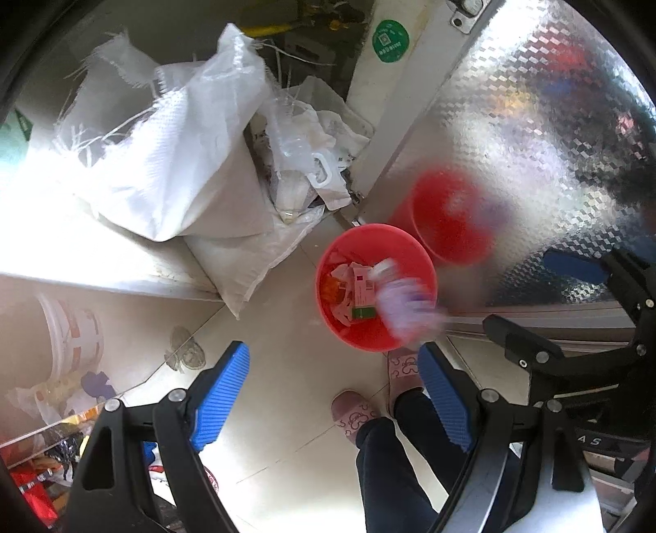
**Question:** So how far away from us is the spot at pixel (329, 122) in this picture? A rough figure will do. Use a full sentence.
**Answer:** The distance from the camera to the spot at pixel (329, 122) comes out to 31 centimetres.

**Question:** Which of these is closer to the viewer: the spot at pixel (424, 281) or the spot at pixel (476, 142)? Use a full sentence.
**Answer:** Depth-wise, of the spot at pixel (424, 281) and the spot at pixel (476, 142), the nearer is the spot at pixel (476, 142).

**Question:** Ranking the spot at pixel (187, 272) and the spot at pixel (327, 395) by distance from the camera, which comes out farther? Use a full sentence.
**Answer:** Depth comparison of the spot at pixel (187, 272) and the spot at pixel (327, 395): the farther is the spot at pixel (327, 395).

